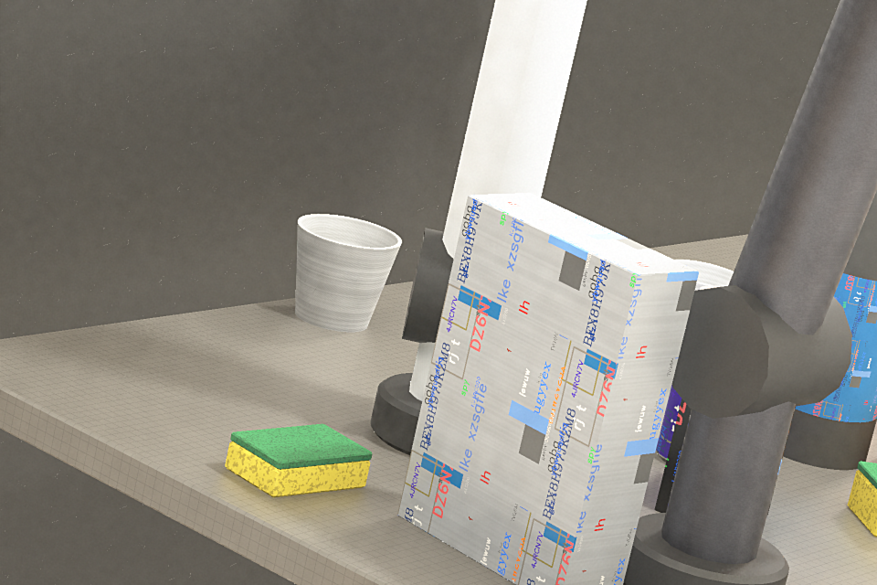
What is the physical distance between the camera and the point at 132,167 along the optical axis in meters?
2.527

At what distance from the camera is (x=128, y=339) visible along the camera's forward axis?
2.349m

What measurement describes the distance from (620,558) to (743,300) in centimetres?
19.0

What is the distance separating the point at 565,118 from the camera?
2.988 metres

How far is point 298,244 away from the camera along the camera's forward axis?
2481mm

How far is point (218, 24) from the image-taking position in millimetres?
2550

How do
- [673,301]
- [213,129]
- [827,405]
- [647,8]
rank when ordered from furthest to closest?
1. [647,8]
2. [213,129]
3. [827,405]
4. [673,301]

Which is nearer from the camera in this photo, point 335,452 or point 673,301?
point 673,301

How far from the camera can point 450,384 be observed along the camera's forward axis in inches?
81.26

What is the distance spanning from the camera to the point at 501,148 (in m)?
2.169

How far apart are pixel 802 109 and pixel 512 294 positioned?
224 mm

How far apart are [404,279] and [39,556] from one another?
468mm

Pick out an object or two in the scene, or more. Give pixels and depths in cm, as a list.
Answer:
- sponge (298, 460): 209.2 cm
- box (545, 393): 200.2 cm

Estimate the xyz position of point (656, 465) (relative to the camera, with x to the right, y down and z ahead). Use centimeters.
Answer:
(16.4, 13.0, 232.7)

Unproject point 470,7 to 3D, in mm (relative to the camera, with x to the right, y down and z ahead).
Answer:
(29, -258, 2809)

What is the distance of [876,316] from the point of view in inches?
93.51

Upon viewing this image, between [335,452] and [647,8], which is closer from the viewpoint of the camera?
[335,452]

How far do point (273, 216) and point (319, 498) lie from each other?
0.623 meters
